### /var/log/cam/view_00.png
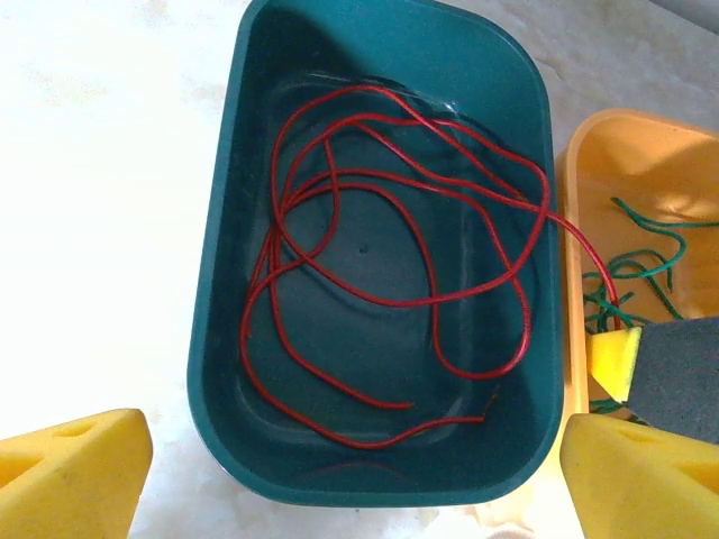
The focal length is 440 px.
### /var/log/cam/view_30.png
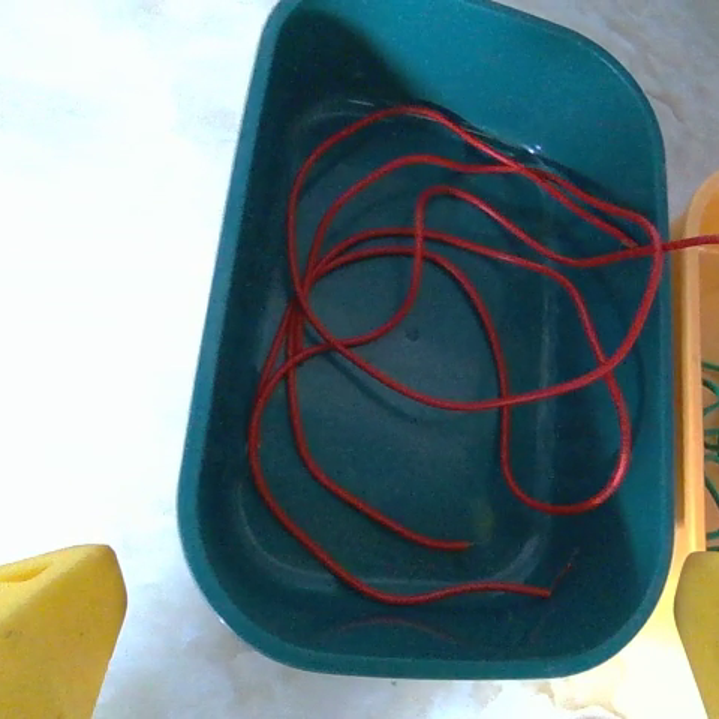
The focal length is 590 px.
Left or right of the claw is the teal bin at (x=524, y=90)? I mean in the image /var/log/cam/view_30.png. right
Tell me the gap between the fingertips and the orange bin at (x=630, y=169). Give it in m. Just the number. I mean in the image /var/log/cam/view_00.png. 0.296
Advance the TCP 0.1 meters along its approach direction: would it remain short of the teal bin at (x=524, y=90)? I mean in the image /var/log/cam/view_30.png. yes
